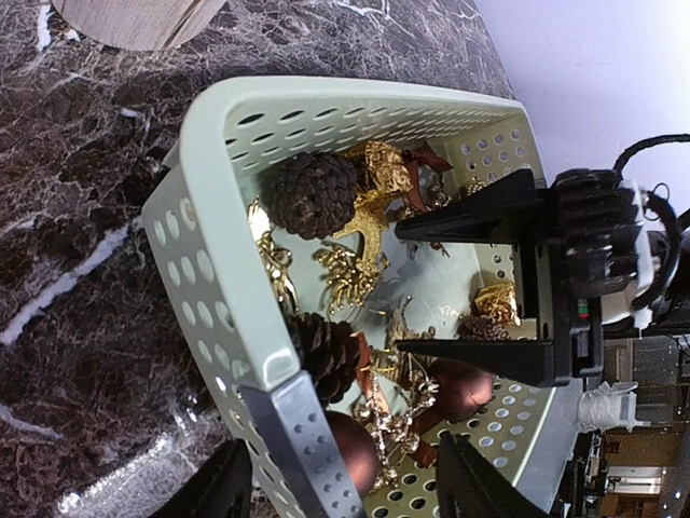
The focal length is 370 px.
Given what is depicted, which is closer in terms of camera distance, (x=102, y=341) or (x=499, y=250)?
(x=102, y=341)

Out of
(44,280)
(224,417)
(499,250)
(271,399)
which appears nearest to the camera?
(271,399)

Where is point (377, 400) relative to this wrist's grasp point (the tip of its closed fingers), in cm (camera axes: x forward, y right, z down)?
(11.1, 2.2, 2.7)

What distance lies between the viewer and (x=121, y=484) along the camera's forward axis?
10.9cm

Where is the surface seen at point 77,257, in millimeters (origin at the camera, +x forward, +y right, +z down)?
(113, -95, -1)

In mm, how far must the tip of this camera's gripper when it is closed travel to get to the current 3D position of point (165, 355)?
82

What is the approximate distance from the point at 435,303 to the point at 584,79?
0.602 meters

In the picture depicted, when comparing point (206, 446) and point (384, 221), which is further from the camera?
point (384, 221)

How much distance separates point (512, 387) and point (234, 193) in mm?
244

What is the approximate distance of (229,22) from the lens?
0.170 metres

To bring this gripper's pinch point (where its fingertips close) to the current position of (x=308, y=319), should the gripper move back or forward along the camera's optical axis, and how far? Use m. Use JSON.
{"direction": "forward", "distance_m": 0.053}

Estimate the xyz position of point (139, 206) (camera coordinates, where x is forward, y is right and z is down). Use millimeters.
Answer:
(132, -78, -21)

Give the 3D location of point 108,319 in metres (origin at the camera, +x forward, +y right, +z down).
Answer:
(0.119, -0.084, 0.022)

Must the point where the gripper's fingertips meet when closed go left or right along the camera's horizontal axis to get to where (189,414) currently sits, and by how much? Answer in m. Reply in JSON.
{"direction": "left", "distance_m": 0.063}

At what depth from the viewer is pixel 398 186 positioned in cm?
19.5

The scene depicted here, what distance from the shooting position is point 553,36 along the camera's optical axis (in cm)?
52.9

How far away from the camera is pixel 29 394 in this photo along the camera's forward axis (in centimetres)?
9.2

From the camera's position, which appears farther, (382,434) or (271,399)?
(382,434)

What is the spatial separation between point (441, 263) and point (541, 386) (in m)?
0.139

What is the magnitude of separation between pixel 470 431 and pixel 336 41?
280 millimetres

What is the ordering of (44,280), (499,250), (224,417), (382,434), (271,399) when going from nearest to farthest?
(271,399) < (44,280) < (224,417) < (382,434) < (499,250)

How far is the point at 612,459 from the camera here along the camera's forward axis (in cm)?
375.7

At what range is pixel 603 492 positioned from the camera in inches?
95.74

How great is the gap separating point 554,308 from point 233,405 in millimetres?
144

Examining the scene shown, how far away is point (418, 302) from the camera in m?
0.248

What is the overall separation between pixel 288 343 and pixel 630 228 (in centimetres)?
15.3

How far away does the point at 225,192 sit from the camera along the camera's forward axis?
7.0 cm
